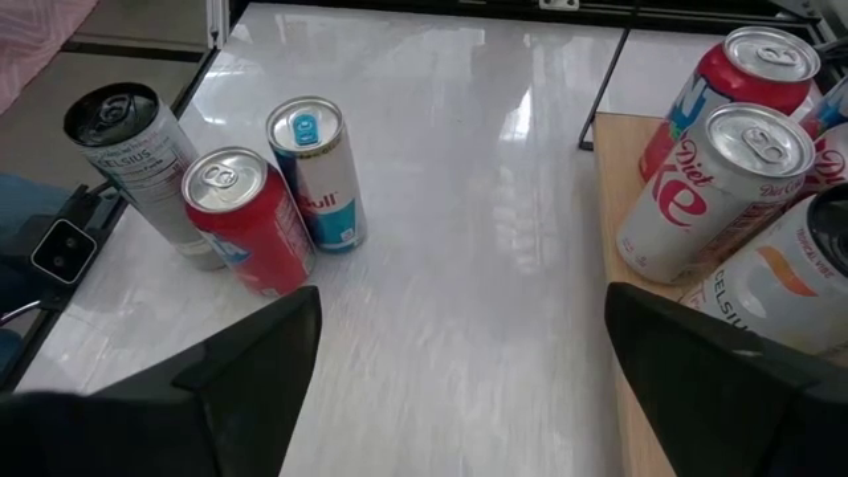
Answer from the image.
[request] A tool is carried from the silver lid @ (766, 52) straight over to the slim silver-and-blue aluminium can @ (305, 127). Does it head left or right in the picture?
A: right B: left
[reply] B
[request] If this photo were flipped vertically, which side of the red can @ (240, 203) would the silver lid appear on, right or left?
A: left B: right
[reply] B
